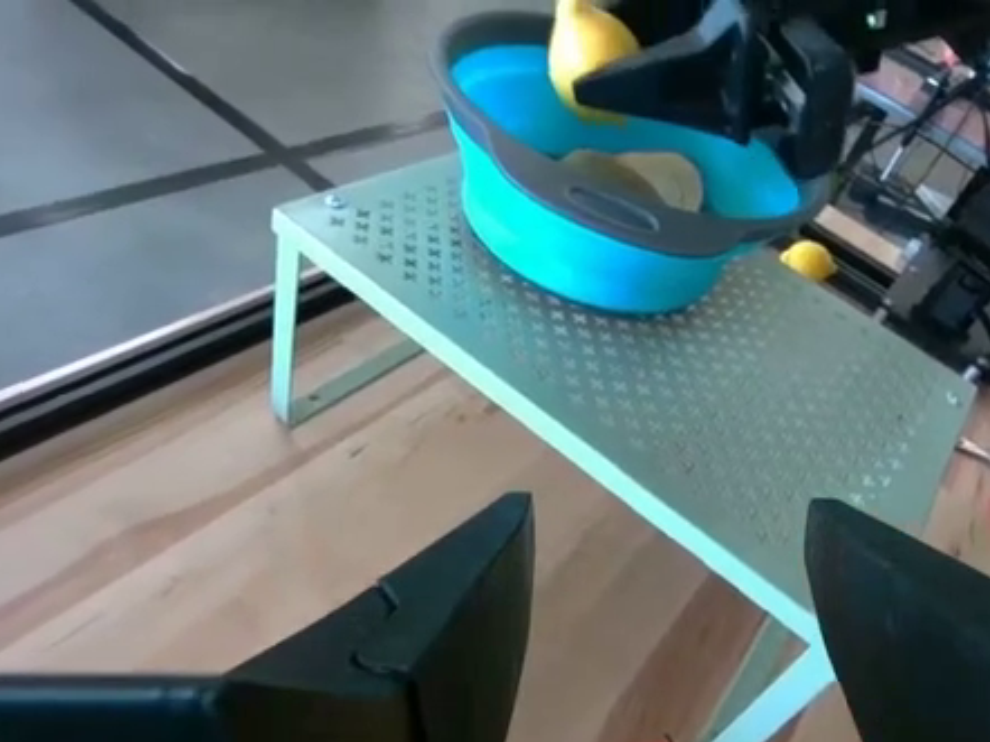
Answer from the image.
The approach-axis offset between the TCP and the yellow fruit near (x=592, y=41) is 11 in.
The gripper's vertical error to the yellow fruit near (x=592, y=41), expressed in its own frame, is 4 in up.
